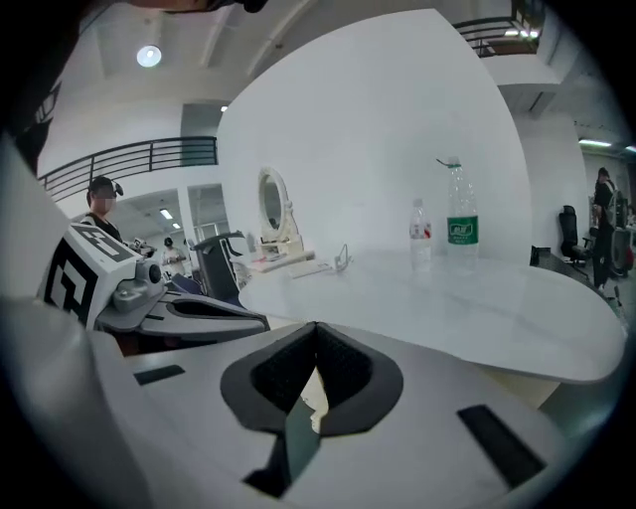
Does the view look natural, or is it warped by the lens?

Warped, with fisheye distortion and dark corners.

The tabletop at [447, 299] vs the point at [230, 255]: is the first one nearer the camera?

yes

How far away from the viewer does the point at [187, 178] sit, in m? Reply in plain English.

About 2.2 m.

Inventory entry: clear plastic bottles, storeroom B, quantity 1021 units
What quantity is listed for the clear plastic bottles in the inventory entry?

1021 units

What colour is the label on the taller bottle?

The label on the taller bottle is green.

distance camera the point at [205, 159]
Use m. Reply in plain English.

That's 2.4 m.

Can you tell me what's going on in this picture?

A gripper is facing a white table with two plastic bottles and a small mirror on it, in a bright indoor space with a railed upper level and people in the background.

